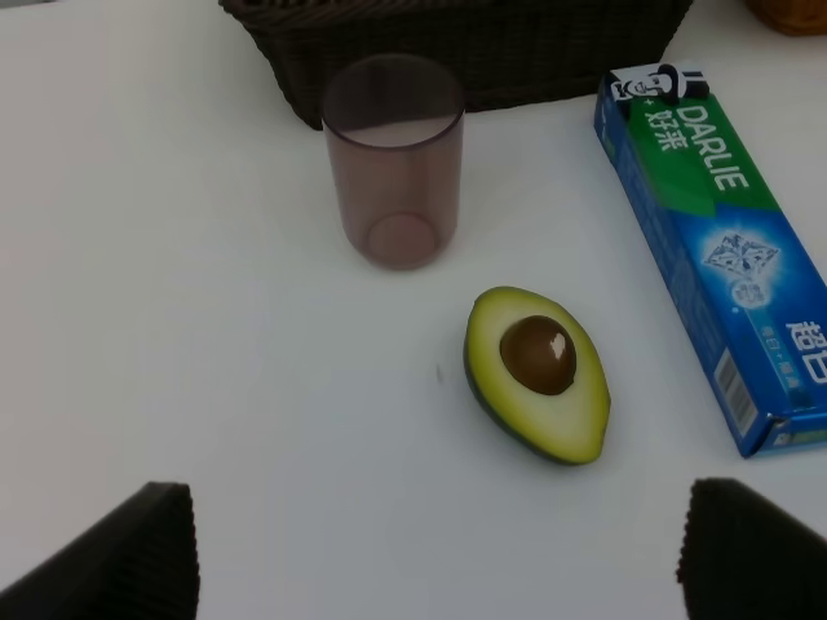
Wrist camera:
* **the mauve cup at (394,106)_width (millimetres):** 63
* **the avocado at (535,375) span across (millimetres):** 81
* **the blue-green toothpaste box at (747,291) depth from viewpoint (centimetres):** 37
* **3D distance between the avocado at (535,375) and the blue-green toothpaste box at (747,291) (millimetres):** 109
